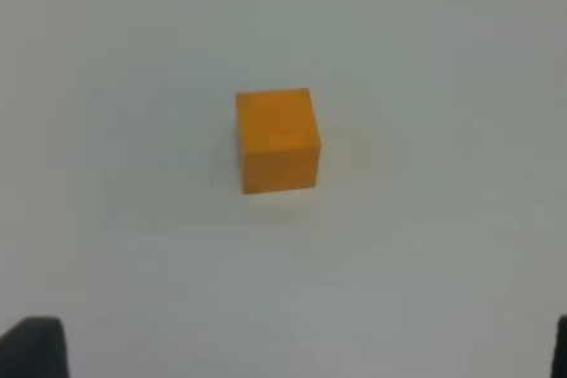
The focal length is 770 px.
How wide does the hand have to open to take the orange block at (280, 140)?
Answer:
about 4.0 cm
